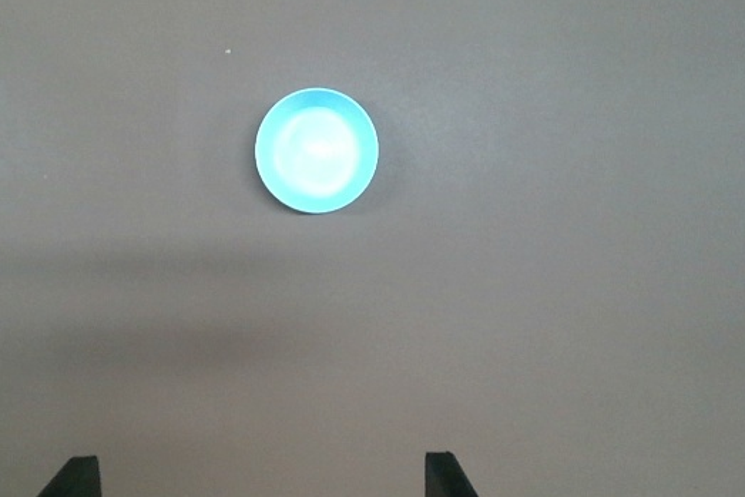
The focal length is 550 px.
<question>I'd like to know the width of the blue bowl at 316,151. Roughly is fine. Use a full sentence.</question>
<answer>The physical width of the blue bowl at 316,151 comes out to 12cm.</answer>
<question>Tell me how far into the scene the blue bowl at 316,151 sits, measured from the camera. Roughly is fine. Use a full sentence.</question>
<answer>The depth of the blue bowl at 316,151 is 57cm.</answer>
